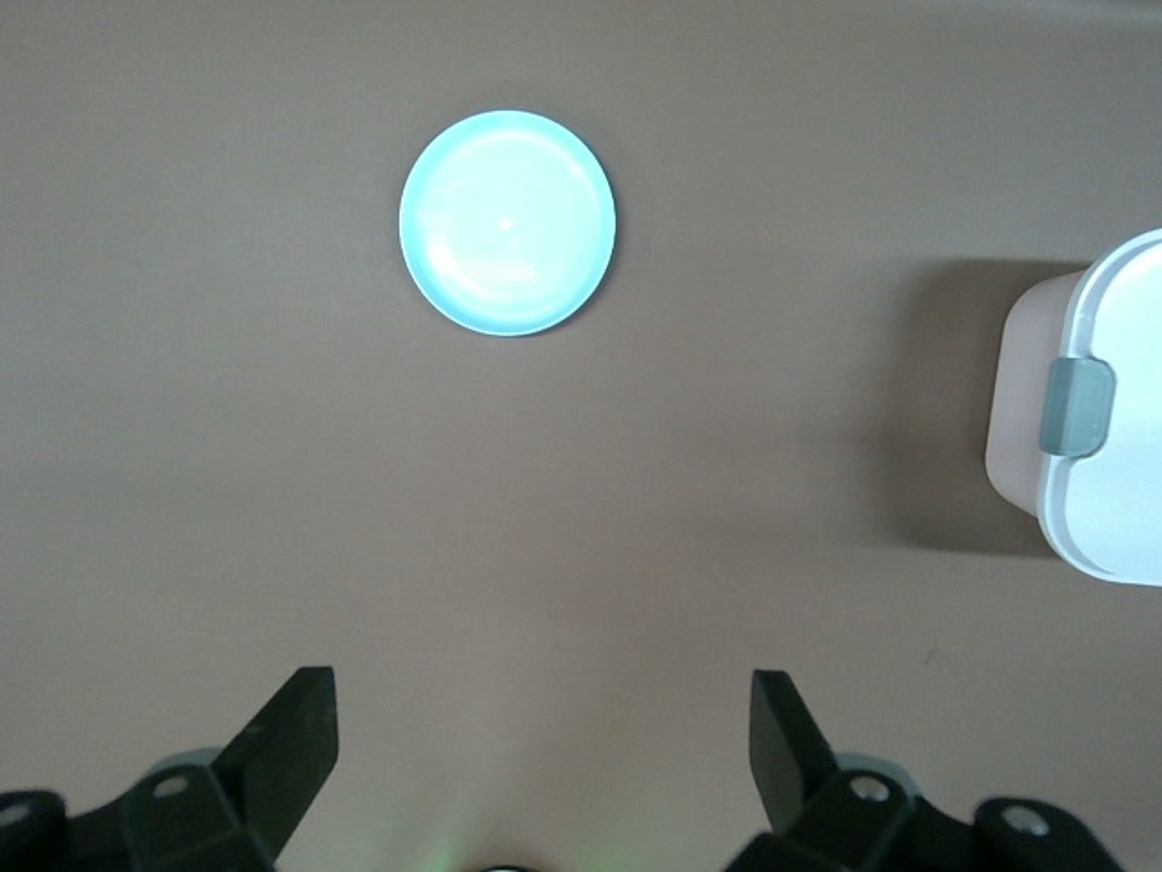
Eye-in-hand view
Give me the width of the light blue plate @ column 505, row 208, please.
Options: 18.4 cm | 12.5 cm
18.4 cm
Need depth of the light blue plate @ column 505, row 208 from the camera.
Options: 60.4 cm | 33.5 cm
60.4 cm
